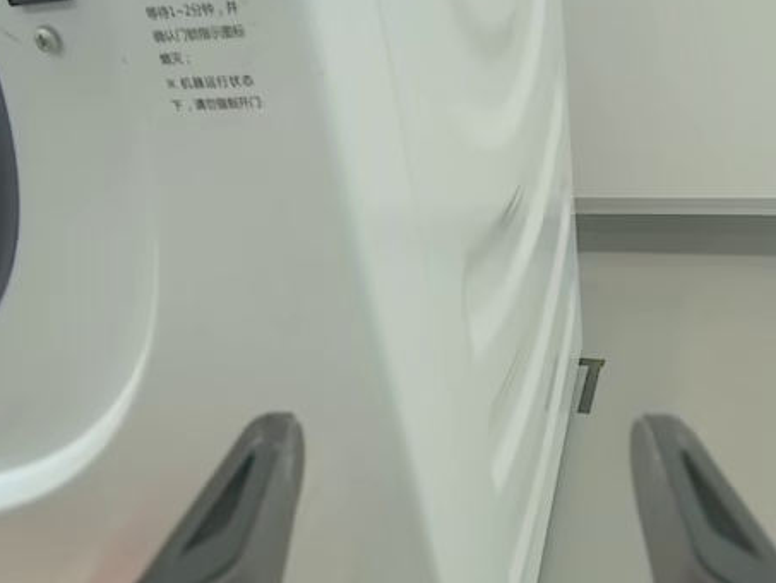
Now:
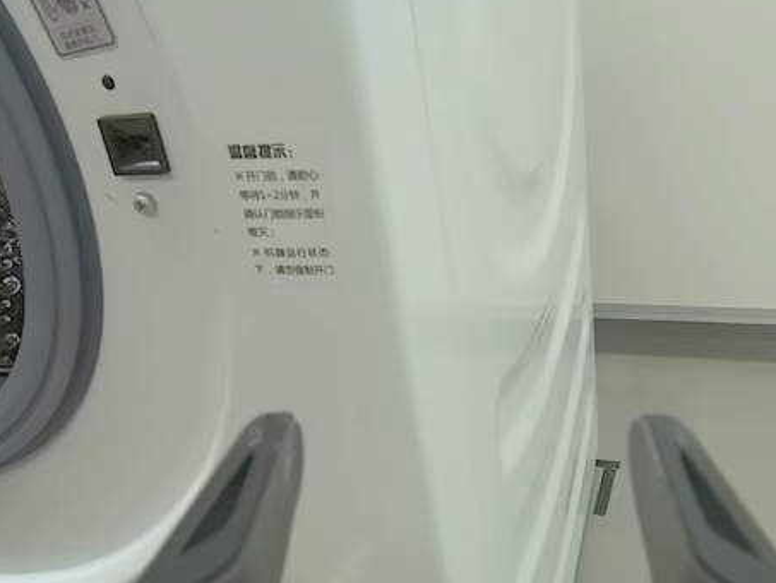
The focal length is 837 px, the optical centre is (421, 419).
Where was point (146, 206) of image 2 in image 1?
[49, 42]
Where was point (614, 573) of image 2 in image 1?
[597, 471]
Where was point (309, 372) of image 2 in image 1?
[244, 233]
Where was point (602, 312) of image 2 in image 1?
[584, 207]
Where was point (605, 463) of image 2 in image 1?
[589, 362]
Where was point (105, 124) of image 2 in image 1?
out of view
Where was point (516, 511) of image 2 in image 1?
[489, 398]
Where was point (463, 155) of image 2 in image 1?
out of view
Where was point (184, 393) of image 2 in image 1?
[113, 264]
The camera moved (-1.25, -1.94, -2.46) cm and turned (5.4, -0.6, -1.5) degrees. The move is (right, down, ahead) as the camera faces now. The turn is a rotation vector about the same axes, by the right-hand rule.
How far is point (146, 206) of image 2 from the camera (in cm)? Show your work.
In image 1: (49, 42)
Lens distortion: small
Corrected for the turn = (49, 42) rotated by (-5.4, 0.6, 1.5) degrees = (82, 126)
Parallax in y = 126 - 206 = -80 px
Pixels from centre = 126 - 419 = -293 px
Depth = (focal length · move down - pixels from centre · move ahead) / parallax = (837 · (-1.94) - (-293) · (-2.46)) / (-80) = (-1623.78 - 720.78) / (-80) = -2344.56 / (-80) = 29.3 cm
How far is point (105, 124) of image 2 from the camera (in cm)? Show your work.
In image 1: out of view, so can't triangulate
Depth by eye ≈ 28.2 cm
